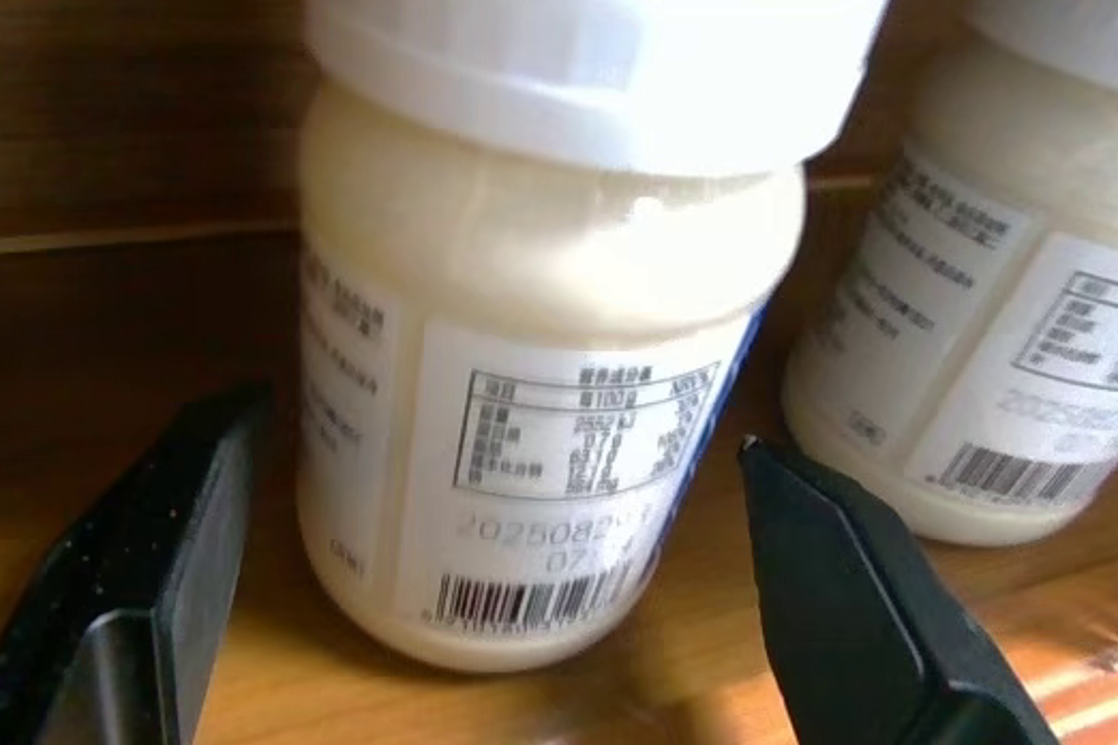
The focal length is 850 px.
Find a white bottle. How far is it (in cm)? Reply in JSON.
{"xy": [590, 63], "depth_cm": 6.7}
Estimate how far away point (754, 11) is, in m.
0.067
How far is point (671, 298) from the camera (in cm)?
8.1
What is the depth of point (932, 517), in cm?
14.4
